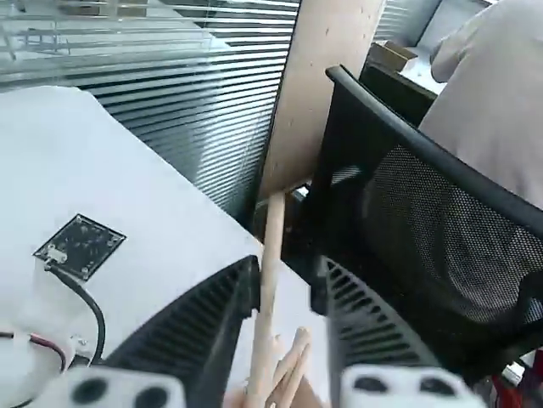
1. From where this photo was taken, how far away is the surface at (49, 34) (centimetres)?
It's roughly 64.0 cm from the lens.
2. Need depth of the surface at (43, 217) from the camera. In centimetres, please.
The surface at (43, 217) sits about 41.2 cm away.
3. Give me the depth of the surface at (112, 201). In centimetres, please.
It's 46.0 cm away.
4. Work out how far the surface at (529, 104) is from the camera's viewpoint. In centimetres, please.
Looks like 55.6 cm.
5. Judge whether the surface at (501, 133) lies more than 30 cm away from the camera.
Yes.
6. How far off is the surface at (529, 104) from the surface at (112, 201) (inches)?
Close to 23.2 in.
